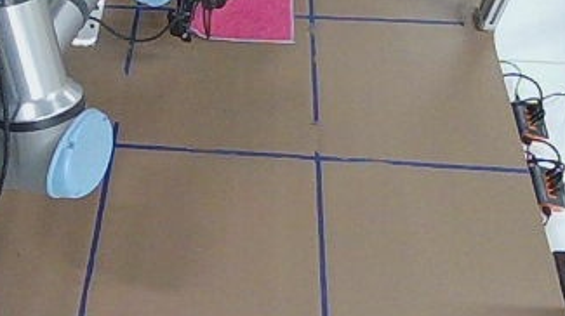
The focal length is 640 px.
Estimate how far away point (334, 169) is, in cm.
122.3
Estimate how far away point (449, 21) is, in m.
1.457
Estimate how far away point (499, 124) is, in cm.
128.3
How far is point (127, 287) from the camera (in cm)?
108.5
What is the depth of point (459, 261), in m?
1.111
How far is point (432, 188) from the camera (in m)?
1.196
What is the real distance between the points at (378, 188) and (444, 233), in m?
0.140
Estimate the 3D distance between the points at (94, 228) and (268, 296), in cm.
33.0
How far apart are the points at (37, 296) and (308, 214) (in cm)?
49.6
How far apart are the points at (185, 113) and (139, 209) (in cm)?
24.1
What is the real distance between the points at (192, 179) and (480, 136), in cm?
57.8
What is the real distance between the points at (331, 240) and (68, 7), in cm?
59.4
